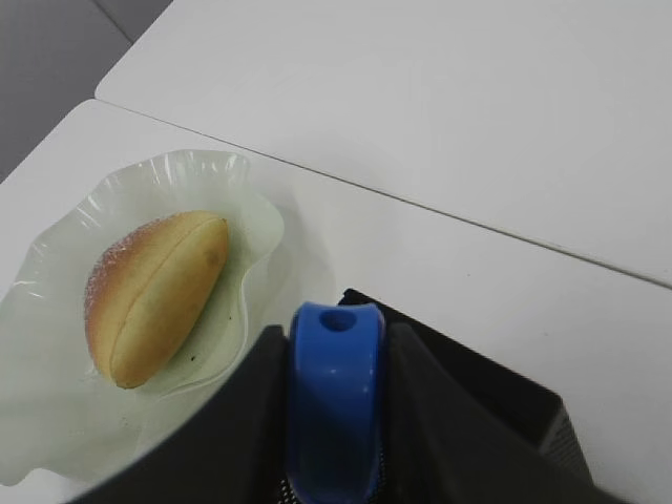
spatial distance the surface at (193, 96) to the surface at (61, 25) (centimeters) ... 67.8
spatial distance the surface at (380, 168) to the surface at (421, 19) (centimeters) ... 15.4
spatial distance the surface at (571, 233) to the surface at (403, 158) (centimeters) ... 12.4
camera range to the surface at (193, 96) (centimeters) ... 52.6
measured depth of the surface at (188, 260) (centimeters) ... 31.8
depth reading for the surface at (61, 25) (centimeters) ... 101.2
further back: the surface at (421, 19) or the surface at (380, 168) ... surface at (421, 19)
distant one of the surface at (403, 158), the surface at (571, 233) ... surface at (403, 158)
